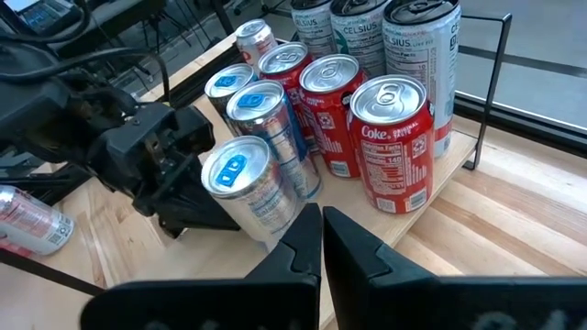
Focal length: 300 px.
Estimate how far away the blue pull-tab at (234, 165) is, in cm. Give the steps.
Actual size: about 2.5 cm
Opposite edges: (222, 184), (242, 155)
Apparent size = sqrt((242 - 222)^2 + (184 - 155)^2) = 35 px
Distance from the camera = focal length * actual size / apparent size = 300 * 2.5 / 35 = 21.4 cm
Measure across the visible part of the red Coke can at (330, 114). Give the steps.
Actual size: about 11.3 cm
Opposite edges: (327, 166), (334, 54)
Apparent size = sqrt((334 - 327)^2 + (166 - 54)^2) = 112 px
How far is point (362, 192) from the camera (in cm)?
31.9
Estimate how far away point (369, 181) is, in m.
0.263
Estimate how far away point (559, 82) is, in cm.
143.8
